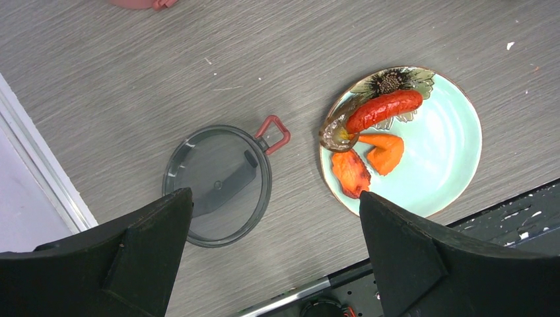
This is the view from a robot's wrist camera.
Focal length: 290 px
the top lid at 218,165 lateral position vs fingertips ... left 7.8 cm
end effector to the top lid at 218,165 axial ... 15.5 cm
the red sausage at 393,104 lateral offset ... right 13.3 cm
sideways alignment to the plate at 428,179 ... right 19.8 cm
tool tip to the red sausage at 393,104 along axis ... 17.6 cm
